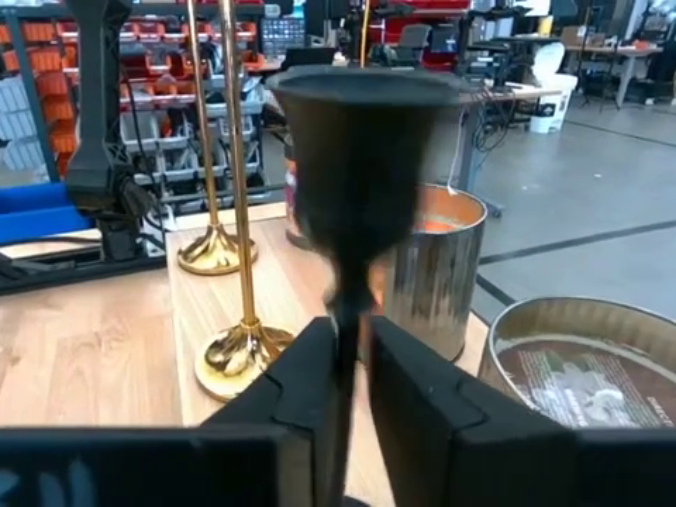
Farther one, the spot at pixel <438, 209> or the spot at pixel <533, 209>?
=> spot at pixel <533, 209>
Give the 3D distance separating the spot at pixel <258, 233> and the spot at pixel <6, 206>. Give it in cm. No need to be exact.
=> 239
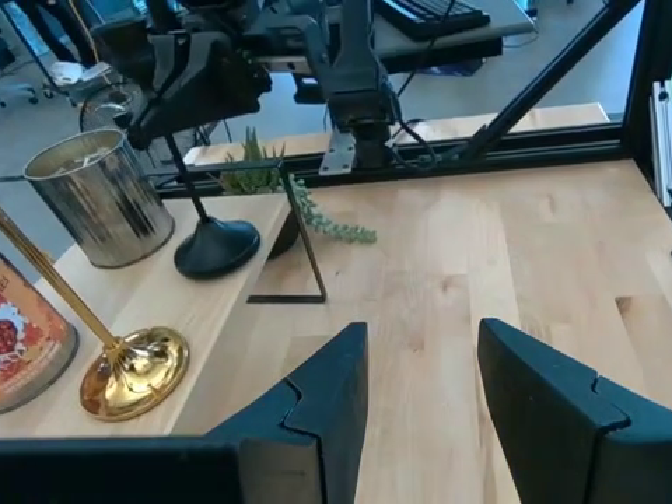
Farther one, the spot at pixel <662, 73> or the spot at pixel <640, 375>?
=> spot at pixel <662, 73>
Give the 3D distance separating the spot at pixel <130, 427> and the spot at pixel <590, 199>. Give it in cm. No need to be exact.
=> 55
